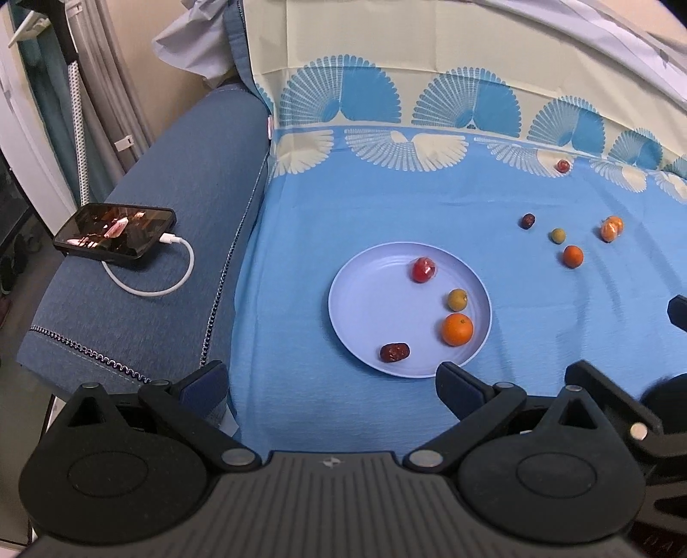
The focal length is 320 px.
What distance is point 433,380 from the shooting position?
0.327 m

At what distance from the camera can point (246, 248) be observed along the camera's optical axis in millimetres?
474

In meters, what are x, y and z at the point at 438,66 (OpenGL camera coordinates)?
(0.222, 0.470, -0.537)

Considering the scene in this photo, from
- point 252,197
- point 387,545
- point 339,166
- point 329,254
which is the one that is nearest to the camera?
point 387,545

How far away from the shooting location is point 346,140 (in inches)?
25.43

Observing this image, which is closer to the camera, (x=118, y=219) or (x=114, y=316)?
(x=114, y=316)

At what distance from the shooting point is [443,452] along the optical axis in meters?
0.061

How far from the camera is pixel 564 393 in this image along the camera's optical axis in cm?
7.7

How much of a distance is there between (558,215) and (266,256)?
20.57 inches

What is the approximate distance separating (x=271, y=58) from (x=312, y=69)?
9.5cm

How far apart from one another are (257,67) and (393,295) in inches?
22.31

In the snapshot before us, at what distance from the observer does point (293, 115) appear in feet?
2.008

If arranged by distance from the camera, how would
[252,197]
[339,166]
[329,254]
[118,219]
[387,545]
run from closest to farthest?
1. [387,545]
2. [118,219]
3. [329,254]
4. [252,197]
5. [339,166]

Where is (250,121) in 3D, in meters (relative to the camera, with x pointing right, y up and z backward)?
(-0.160, 0.313, -0.534)

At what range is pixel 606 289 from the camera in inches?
14.35

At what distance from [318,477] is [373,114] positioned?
27.88 inches

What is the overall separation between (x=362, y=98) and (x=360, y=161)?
148mm

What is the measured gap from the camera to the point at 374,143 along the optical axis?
2.091 ft

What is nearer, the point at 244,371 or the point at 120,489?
the point at 120,489

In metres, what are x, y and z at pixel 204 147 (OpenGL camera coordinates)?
(-0.199, 0.211, -0.425)

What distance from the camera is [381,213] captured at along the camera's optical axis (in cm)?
51.3

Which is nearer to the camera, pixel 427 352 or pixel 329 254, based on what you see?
pixel 427 352

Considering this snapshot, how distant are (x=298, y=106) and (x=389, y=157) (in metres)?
0.224
